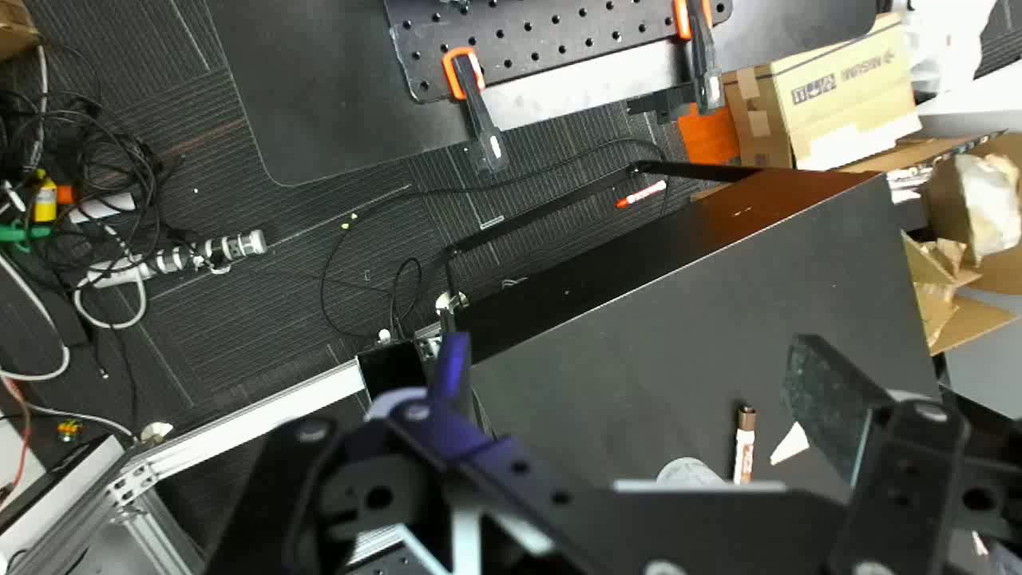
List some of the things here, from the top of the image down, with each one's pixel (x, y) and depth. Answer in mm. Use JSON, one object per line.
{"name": "cardboard box", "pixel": [18, 33], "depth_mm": 1009}
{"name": "white plastic bag", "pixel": [943, 36], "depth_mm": 1237}
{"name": "black perforated metal plate", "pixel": [510, 39], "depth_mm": 499}
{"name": "orange black clamp", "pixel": [703, 49], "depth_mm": 507}
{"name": "orange black clamp", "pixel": [463, 71], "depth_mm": 486}
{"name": "cardboard box", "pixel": [839, 105], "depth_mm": 1156}
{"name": "white plastic bag", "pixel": [988, 184], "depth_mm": 1034}
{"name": "yellow bottle", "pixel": [45, 205], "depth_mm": 1101}
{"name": "cardboard box", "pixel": [950, 319], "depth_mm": 1117}
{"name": "brown marker", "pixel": [746, 415], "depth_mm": 647}

